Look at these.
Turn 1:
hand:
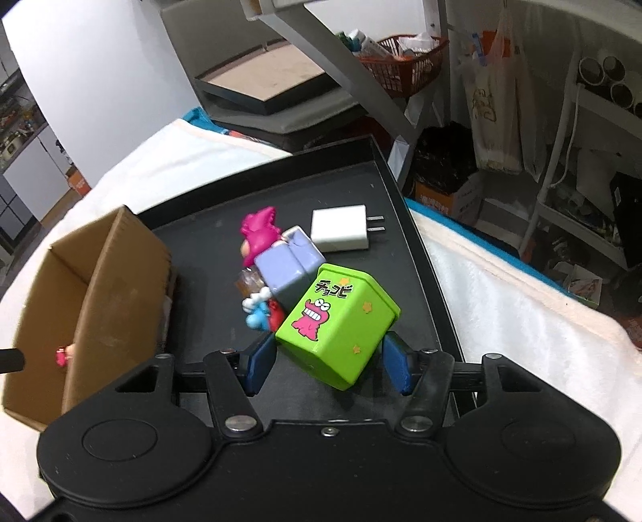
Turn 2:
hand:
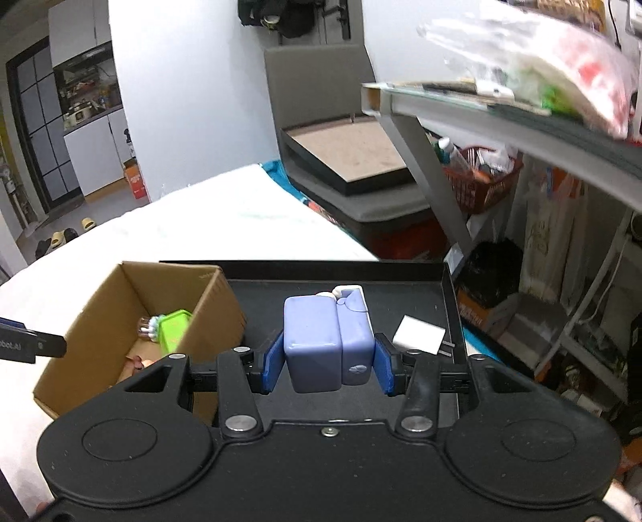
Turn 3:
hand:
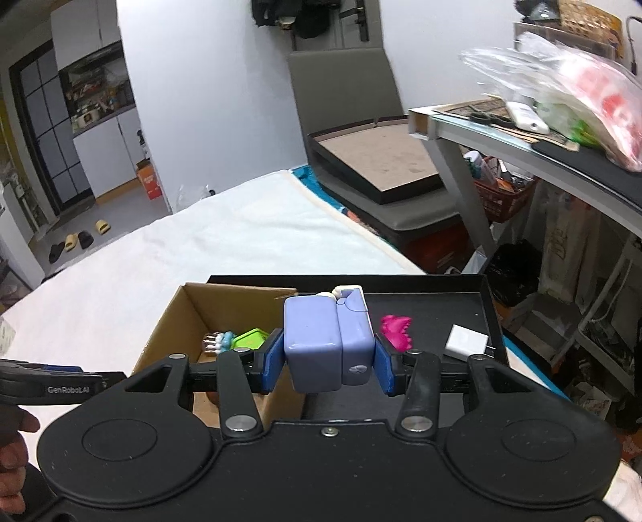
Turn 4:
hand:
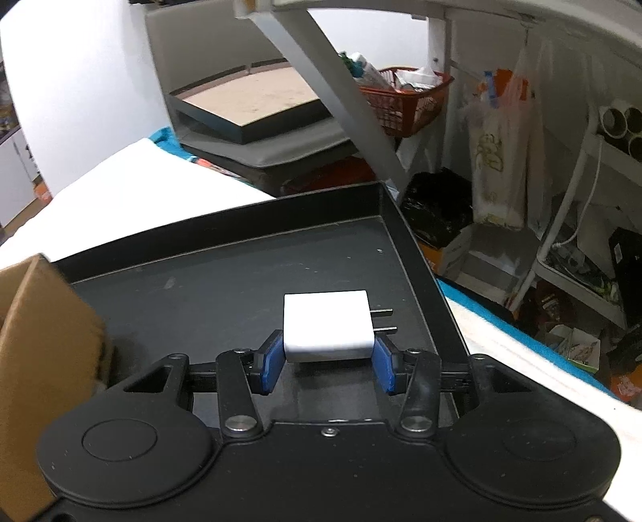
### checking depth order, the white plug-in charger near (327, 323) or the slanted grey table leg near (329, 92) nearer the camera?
the white plug-in charger

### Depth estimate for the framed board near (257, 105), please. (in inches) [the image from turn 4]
20.7 inches

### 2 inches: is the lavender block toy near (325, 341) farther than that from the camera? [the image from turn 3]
yes

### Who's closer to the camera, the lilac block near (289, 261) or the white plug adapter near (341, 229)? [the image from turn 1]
the lilac block

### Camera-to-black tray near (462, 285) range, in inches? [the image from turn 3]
14.4 inches

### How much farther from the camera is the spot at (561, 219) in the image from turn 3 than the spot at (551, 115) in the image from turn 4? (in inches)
2.6 inches

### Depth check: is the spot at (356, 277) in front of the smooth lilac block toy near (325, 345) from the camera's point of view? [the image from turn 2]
no

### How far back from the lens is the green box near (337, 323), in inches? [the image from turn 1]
4.5 inches

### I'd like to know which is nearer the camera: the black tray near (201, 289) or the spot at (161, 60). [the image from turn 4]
the black tray near (201, 289)

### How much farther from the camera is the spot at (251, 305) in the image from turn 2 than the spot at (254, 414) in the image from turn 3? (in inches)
11.1 inches

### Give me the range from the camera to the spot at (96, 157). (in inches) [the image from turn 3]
71.9 inches

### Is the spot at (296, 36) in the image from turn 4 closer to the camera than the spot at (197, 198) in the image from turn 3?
yes

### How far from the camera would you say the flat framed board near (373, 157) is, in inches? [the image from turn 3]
28.5 inches

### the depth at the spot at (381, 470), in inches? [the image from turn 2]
1.7 inches

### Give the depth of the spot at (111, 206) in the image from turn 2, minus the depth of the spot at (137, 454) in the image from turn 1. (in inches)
68.9 inches

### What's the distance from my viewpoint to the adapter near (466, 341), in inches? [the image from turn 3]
11.7 inches

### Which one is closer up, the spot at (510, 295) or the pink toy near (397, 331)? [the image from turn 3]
the pink toy near (397, 331)

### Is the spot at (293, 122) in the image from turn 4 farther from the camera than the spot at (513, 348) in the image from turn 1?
yes

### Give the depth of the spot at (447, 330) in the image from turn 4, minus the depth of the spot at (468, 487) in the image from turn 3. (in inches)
4.3 inches

